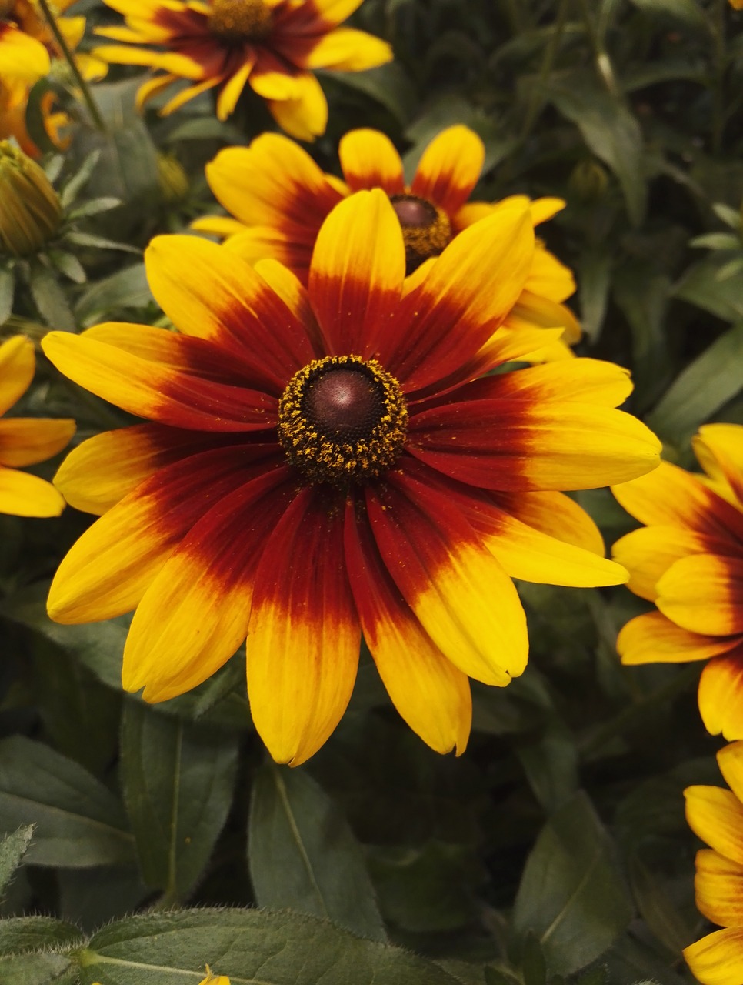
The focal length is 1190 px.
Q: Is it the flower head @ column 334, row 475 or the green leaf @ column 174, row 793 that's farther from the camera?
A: The green leaf
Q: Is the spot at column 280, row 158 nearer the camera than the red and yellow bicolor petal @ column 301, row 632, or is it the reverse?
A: The red and yellow bicolor petal @ column 301, row 632
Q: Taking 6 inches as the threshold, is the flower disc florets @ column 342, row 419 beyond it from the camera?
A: Yes
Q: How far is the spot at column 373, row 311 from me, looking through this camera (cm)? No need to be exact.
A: Roughly 21 centimetres
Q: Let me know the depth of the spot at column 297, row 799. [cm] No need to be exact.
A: Roughly 24 centimetres
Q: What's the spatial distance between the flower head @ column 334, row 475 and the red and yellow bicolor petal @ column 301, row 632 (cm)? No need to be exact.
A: Roughly 3 centimetres
